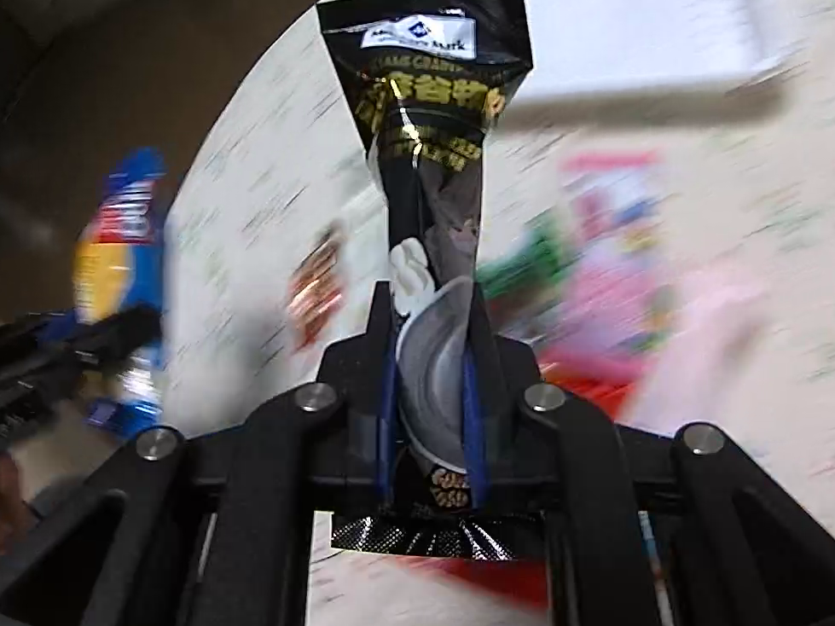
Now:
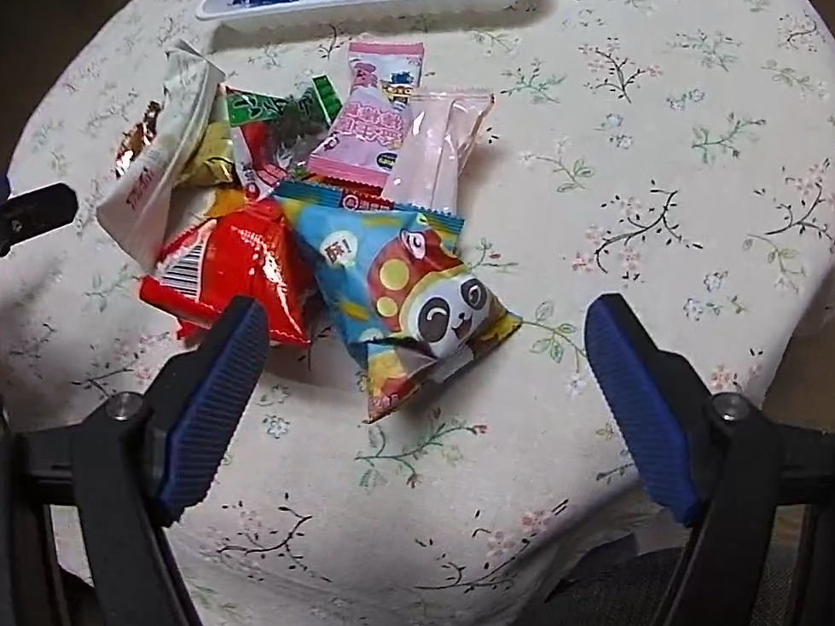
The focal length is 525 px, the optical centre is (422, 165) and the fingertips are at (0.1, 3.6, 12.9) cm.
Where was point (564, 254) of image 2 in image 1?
[815, 459]
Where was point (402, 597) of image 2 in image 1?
out of view
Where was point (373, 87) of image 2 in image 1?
[610, 232]
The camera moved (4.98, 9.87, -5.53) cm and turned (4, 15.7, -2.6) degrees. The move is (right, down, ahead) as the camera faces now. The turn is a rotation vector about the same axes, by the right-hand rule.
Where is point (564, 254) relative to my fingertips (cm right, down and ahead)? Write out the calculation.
Match in image 1: (815, 459)
Lens distortion: too large to triangulate
Estimated depth ≈ 23.0 cm
Right of the camera ≈ 6.4 cm
Down from the camera ≈ 4.1 cm
From the fingertips = (right, down, depth) − fingertips = (6.4, 4.1, 23.0) − (0.1, 3.6, 12.9) = (6.3, 0.5, 10.1) cm
Between the fingers? no
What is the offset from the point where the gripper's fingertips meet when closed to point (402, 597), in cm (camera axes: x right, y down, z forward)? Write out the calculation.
Match in image 1: out of view, so can't triangulate
Estimated depth ≈ 15.3 cm
Right of the camera ≈ -0.8 cm
Down from the camera ≈ 16.9 cm
From the fingertips = (right, down, depth) − fingertips = (-0.8, 16.9, 15.3) − (0.1, 3.6, 12.9) = (-0.9, 13.3, 2.4) cm
Between the fingers? no
